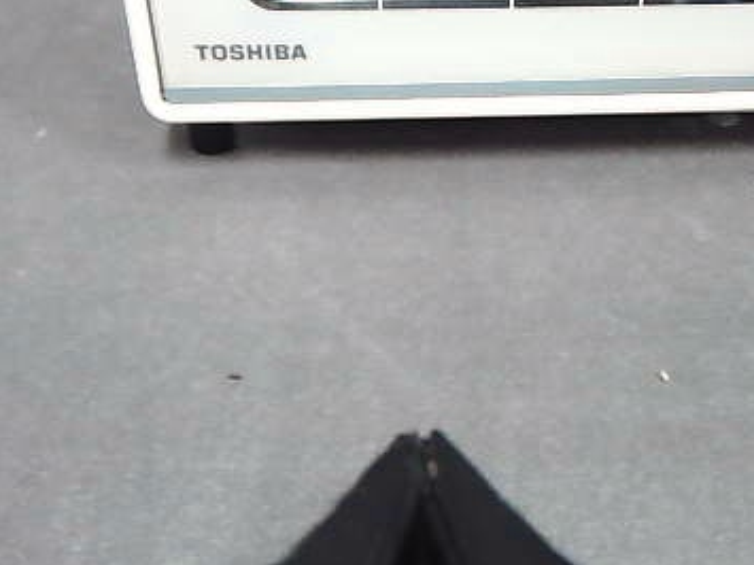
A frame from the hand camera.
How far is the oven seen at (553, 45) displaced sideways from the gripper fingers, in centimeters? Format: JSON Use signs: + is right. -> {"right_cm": 5.1}
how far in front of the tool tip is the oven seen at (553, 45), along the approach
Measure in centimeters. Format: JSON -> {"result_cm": 28.1}
